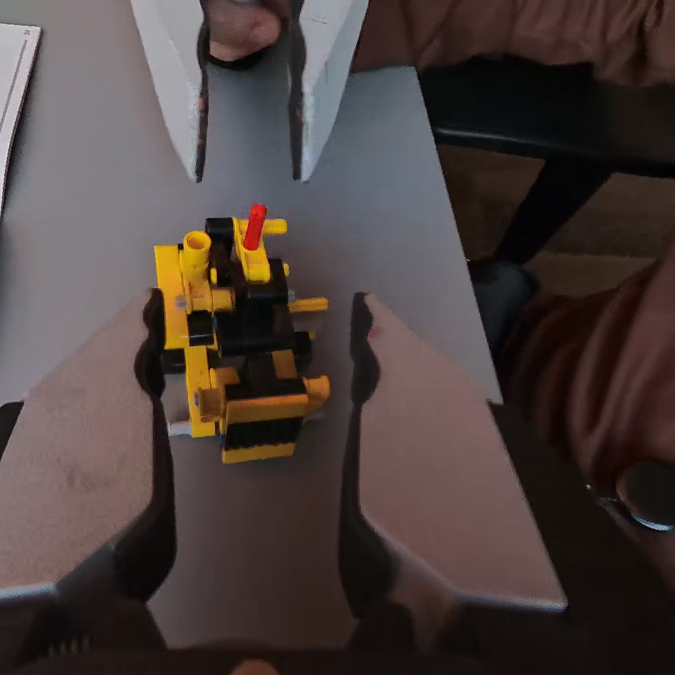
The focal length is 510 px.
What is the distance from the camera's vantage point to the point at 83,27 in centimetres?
24.2

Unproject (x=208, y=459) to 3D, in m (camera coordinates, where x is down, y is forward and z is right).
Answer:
(0.043, 0.172, -0.046)

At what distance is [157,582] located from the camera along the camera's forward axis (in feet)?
0.240

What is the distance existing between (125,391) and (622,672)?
3.15 inches

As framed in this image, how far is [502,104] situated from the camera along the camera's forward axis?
0.380 m

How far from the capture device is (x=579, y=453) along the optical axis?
281mm

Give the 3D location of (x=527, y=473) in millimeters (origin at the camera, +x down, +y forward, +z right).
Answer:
(21, 84, 28)

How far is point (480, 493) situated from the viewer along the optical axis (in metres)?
0.079

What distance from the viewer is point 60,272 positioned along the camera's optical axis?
18.4 centimetres

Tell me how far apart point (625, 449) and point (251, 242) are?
220 mm

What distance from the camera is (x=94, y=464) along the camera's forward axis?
2.92 inches

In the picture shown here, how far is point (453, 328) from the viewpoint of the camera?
0.748 ft

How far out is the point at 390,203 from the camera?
249mm

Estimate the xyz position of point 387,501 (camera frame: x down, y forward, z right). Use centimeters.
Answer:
(2.4, 7.6, 0.7)
